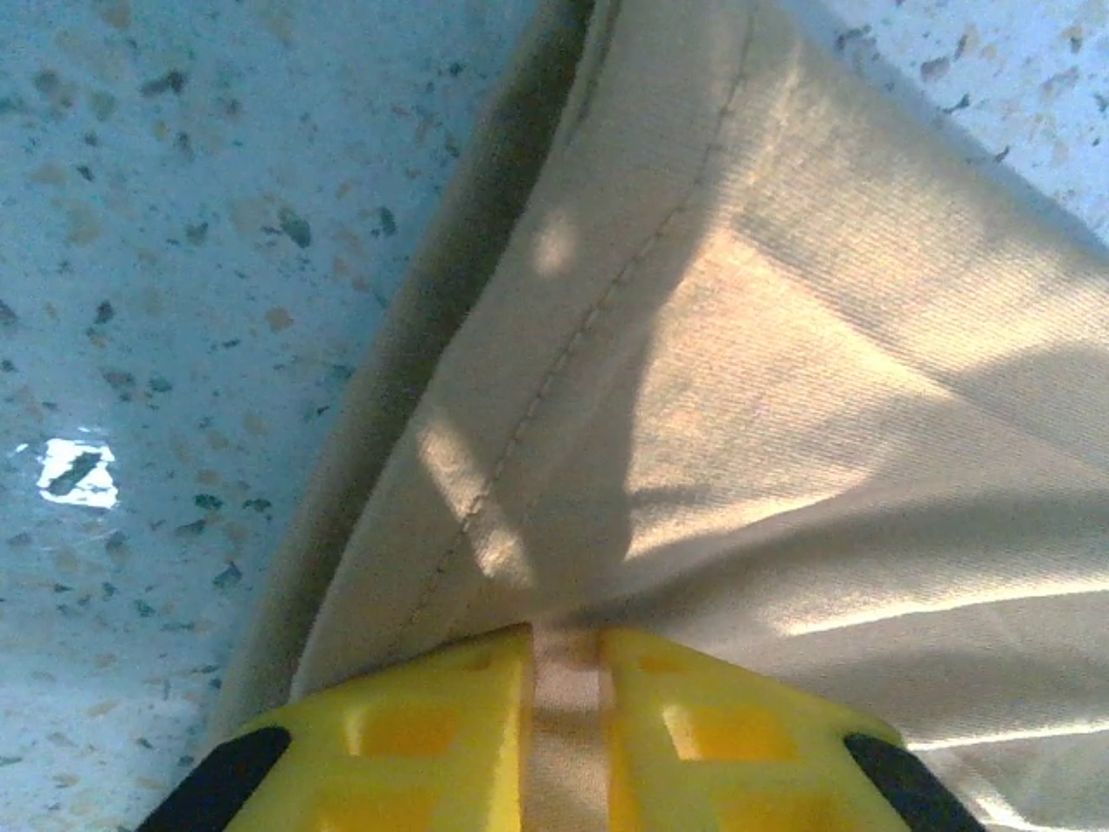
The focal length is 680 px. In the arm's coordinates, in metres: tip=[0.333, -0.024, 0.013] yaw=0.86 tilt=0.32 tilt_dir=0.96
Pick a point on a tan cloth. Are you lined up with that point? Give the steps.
Tan cloth: pixel (749, 390)
Where the gripper would land: (562, 660)
Gap right in the image ≈ 0.022 m
Gap up in the image ≈ 0.039 m
Image right, in the arm's axes = (cos(yaw), sin(yaw)) = (cos(0.86), sin(0.86)) = (0.652, 0.758)
Image up, in the arm's axes = (-sin(yaw), cos(yaw)) = (-0.758, 0.652)
Move = gap right × image right + gap up × image up = 0.022 × (0.652, 0.758) + 0.039 × (-0.758, 0.652) = (-0.015, 0.042) m
Target = tip + move = (0.333, -0.024) + (-0.015, 0.042) = (0.318, 0.018) m
Length of the move = √((-0.015)² + 0.042²) = 0.045 m
Lined up (within 0.02 m)? 0.045 ≥ 0.02, so no
